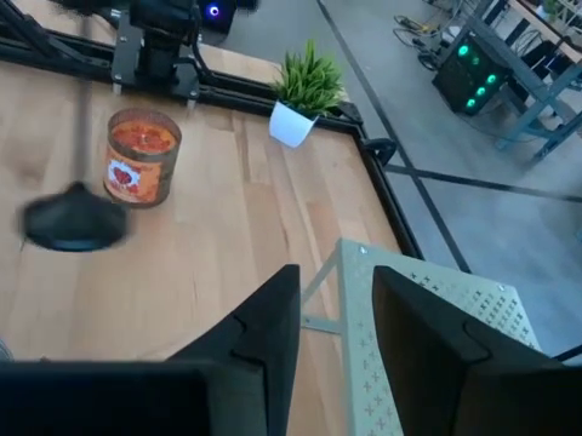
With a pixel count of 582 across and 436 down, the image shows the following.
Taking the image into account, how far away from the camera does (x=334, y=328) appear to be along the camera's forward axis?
462mm

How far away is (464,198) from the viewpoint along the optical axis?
8.033 feet

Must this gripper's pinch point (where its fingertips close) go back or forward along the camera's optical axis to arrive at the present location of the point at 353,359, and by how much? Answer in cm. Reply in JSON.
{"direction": "forward", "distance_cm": 18.1}

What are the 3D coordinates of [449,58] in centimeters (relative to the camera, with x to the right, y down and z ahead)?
(140.8, -141.9, 343.7)

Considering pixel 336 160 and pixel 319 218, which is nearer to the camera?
pixel 319 218

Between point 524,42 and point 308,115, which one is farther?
point 524,42

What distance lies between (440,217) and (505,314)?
1.928 m

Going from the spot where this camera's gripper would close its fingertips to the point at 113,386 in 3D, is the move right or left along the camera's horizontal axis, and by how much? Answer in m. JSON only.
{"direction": "left", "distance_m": 0.029}

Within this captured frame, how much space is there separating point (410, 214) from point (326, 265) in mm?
1825

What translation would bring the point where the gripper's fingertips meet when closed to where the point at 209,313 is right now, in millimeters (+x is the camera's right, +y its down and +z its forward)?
(-100, 82, 309)

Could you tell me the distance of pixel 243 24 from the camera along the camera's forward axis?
9.248ft

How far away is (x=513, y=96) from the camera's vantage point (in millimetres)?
3301

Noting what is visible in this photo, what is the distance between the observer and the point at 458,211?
2.318 meters

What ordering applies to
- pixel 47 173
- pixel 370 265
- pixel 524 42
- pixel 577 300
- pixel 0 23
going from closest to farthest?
pixel 370 265
pixel 47 173
pixel 0 23
pixel 577 300
pixel 524 42

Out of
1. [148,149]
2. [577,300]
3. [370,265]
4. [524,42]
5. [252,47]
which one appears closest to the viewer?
[370,265]

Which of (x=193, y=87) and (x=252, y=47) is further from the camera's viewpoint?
(x=252, y=47)

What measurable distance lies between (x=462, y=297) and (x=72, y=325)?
0.367 m

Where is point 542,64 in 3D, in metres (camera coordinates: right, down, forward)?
(1.993, -1.215, 3.025)

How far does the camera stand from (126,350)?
0.365 m

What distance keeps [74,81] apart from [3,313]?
0.351m

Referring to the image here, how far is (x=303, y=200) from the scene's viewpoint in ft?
1.926

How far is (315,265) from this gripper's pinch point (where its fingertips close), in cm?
41.0

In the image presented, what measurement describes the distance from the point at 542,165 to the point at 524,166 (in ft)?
1.033

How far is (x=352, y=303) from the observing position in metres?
0.323

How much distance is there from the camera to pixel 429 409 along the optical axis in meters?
0.071

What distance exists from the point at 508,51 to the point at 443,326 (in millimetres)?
3741

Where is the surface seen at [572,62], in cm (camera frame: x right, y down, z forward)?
(201.8, -111.5, 272.5)
